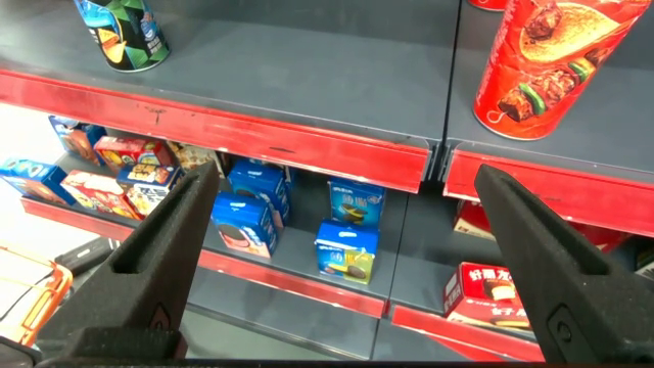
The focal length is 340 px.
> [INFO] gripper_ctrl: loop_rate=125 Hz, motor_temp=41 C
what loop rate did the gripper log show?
125 Hz
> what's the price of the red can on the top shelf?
can't tell from the photo
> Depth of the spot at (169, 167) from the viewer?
0.600m from the camera.
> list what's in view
shelves, cans, small blue and red boxes, gripper fingers
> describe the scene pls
A gripper's two dark fingers are pointed at dark grey store-style shelves with red front edges. The upper shelf has a red can on the right and a dark can with green and blue on the left. The lower shelf holds small blue boxes and red boxes, with plenty of empty space between them.
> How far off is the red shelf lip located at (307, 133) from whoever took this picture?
I'd estimate 0.288m.
